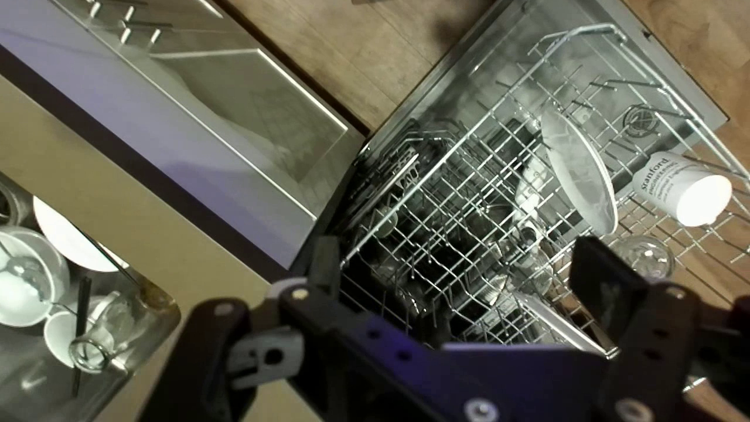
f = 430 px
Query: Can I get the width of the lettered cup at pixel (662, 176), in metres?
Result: 0.078m
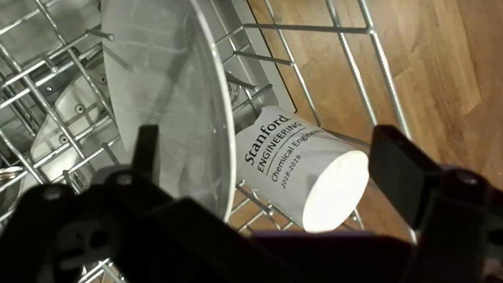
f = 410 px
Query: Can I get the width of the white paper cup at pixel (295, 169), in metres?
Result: 0.077m
